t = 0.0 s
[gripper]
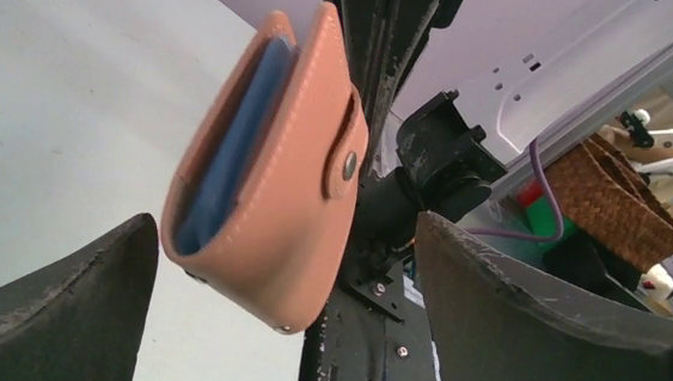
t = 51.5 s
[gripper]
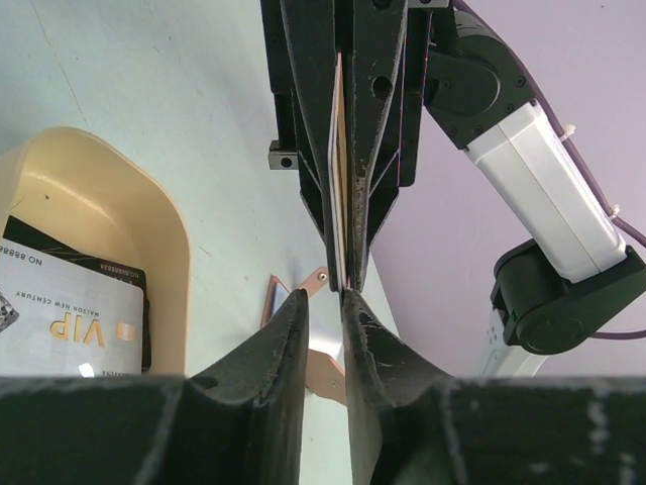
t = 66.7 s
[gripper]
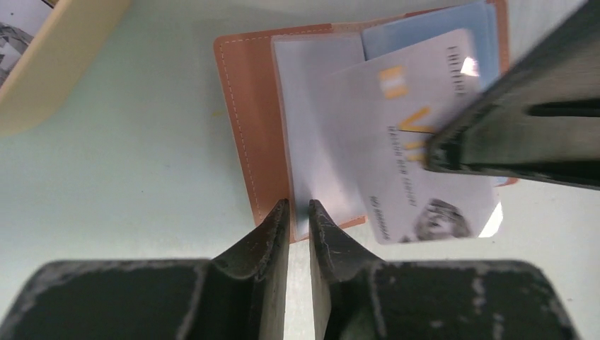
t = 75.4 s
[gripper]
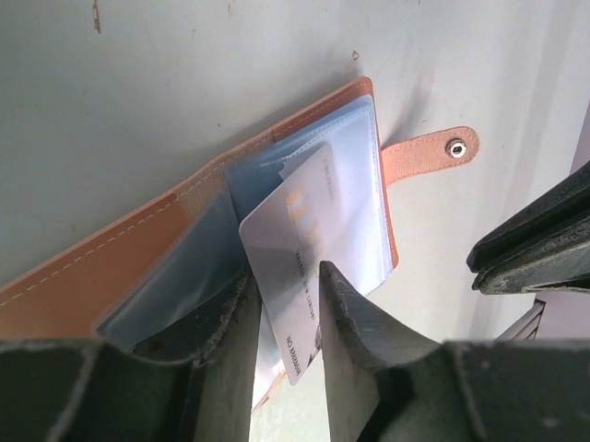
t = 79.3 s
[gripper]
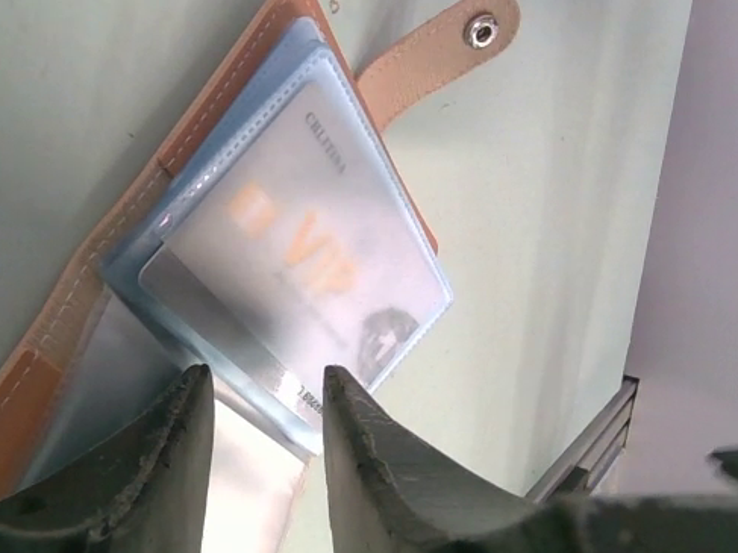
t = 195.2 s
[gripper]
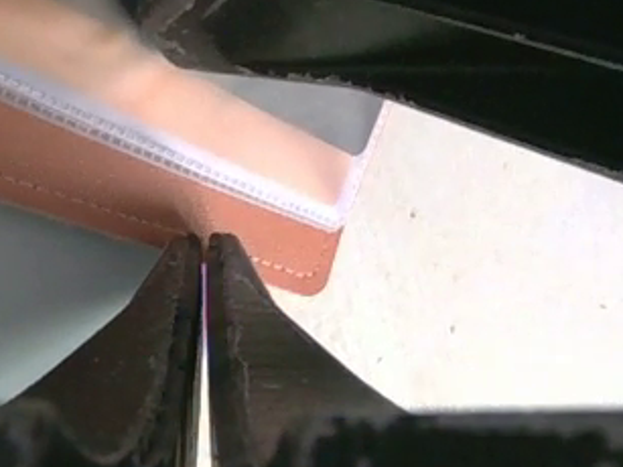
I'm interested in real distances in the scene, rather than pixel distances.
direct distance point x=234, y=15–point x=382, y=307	0.103 m
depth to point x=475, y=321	0.218 m
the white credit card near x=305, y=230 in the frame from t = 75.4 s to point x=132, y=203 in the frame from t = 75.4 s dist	0.060 m
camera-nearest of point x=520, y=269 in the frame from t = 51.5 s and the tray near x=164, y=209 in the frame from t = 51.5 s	the tray near x=164, y=209 in the frame from t = 51.5 s
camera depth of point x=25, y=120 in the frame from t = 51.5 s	0.230 m
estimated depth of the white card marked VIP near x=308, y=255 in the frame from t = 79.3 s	0.148 m
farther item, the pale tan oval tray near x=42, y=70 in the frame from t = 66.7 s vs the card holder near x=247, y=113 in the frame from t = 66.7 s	the card holder
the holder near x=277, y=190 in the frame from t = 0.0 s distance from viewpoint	0.123 m
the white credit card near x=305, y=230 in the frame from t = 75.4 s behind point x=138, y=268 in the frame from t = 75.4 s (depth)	0.026 m
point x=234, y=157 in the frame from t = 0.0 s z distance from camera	0.120 m
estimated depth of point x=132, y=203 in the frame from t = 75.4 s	0.114 m
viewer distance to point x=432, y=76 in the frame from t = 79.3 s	0.197 m
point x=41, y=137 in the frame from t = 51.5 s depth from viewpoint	0.184 m
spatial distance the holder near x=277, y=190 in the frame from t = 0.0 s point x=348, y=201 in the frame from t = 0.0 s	0.071 m
